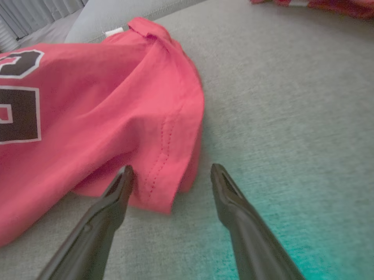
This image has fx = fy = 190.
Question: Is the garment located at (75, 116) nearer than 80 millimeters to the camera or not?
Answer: no

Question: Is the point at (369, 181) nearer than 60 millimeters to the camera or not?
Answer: no

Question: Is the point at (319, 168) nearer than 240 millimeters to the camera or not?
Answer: yes

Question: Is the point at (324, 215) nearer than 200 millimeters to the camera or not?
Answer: yes

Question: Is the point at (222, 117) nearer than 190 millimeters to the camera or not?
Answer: yes

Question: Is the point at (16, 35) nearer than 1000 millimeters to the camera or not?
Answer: no

